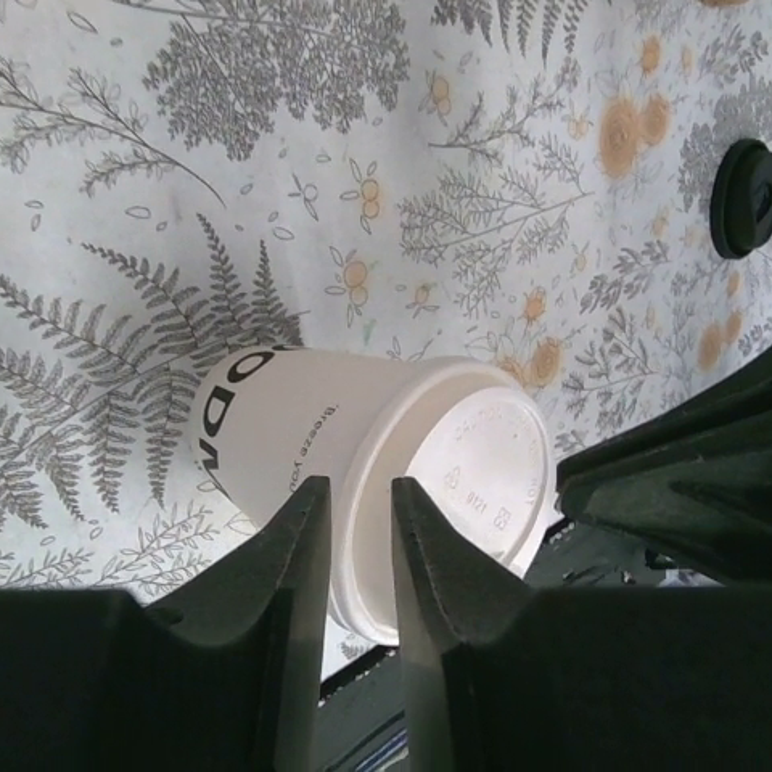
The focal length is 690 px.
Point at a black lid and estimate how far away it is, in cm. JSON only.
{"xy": [751, 177], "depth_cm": 50.0}
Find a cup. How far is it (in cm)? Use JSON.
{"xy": [306, 414], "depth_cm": 20.6}
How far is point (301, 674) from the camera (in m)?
0.095
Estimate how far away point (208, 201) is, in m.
0.255
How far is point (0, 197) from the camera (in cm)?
21.1
